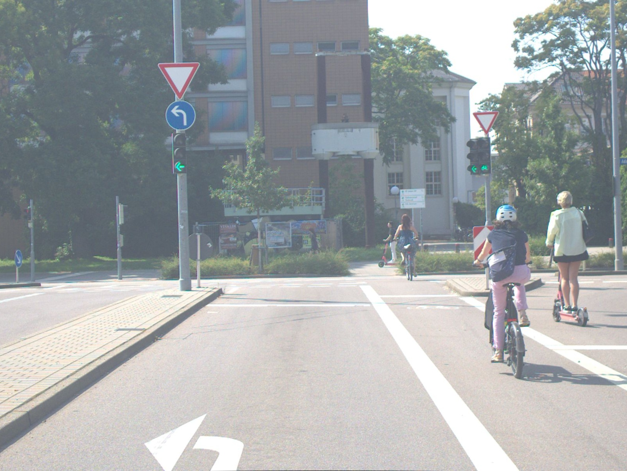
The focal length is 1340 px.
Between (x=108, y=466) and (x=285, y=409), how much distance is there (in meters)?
2.64

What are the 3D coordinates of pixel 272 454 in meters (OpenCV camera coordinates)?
(-0.27, 1.43, 8.84)

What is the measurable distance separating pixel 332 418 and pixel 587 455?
231cm

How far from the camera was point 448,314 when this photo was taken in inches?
844

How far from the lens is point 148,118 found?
67.0 meters

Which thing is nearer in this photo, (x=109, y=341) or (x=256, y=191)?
(x=109, y=341)

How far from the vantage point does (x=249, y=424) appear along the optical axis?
1008 cm

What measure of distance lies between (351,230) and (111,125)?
13.0 m

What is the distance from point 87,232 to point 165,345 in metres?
55.3

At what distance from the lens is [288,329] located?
1868 cm

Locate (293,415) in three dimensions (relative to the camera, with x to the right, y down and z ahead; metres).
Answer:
(-0.15, 1.38, 10.38)

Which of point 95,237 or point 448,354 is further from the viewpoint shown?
point 95,237

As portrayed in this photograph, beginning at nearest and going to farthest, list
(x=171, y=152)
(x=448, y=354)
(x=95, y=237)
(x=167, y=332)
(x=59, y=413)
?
1. (x=59, y=413)
2. (x=448, y=354)
3. (x=167, y=332)
4. (x=171, y=152)
5. (x=95, y=237)

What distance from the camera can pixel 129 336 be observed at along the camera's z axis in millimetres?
16083

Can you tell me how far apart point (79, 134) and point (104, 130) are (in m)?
1.28

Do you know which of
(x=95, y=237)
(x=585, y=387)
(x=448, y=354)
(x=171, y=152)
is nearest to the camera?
(x=585, y=387)

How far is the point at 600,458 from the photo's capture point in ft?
28.4

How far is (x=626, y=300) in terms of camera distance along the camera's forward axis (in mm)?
24698

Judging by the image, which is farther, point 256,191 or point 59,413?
point 256,191

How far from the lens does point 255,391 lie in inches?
465

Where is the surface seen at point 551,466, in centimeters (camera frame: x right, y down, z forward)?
(150, 145, 849)

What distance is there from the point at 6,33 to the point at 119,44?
1272cm

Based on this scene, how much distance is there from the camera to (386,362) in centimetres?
1441
